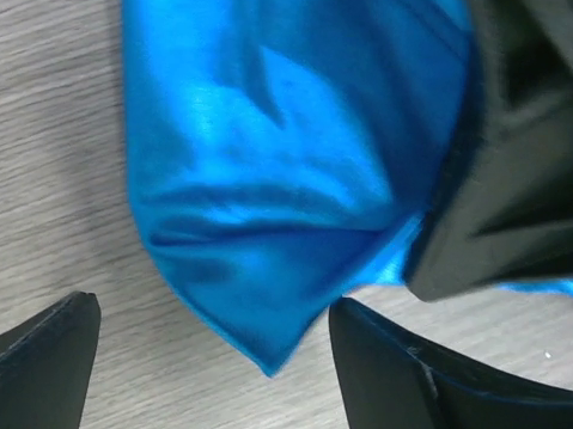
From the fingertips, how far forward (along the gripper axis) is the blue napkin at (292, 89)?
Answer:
5.7 cm
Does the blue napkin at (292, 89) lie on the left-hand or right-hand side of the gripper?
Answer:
right
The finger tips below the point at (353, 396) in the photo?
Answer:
no
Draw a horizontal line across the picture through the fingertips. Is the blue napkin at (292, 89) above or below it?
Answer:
above
